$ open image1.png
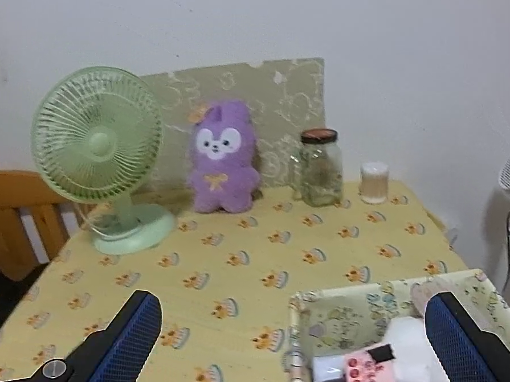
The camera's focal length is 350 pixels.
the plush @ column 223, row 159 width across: 12.8 cm.
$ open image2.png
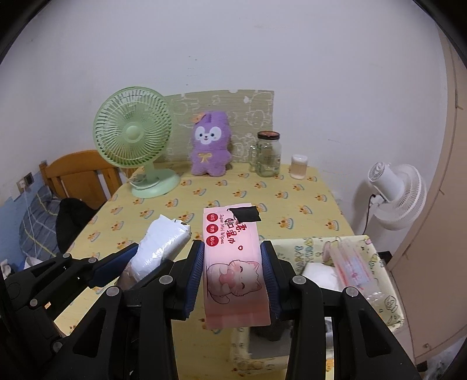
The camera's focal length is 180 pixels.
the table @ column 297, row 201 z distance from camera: 45.9 cm.
